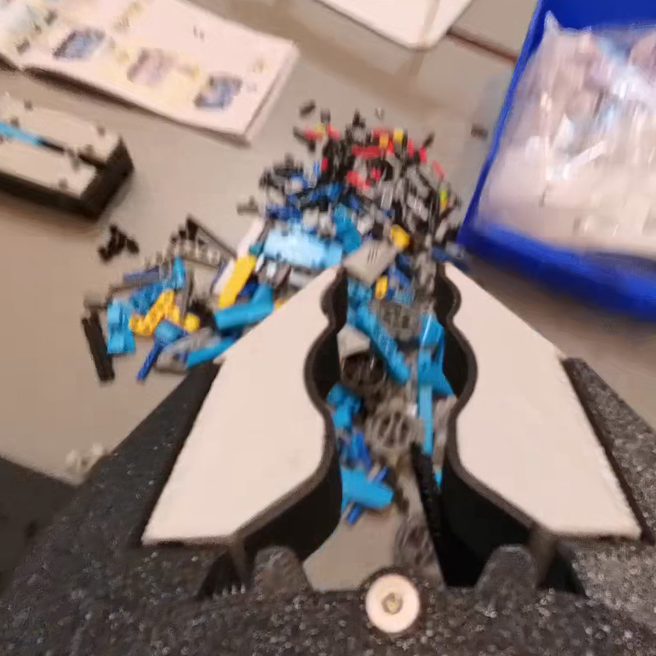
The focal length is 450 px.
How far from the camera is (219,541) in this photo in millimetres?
66

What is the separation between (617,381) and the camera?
0.318 metres

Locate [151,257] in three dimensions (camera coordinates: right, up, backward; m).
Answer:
(-0.117, 0.049, -0.336)

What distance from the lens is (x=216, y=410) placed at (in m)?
0.086

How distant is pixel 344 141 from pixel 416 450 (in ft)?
0.862

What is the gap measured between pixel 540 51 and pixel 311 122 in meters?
0.206

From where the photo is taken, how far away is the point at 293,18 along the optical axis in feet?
1.462

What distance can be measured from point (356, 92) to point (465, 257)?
0.195m

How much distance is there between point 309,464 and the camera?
0.074 m

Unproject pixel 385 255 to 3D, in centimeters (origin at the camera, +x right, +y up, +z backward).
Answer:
(4.6, 5.4, -33.2)

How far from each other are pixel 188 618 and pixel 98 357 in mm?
282

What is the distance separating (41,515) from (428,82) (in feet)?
1.469

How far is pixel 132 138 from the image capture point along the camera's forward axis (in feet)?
1.248

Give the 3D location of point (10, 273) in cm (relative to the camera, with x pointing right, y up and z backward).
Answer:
(-20.1, 3.6, -33.3)

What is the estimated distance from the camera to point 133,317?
318 mm

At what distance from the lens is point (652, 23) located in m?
0.364

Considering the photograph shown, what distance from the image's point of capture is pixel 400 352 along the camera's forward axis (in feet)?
1.052
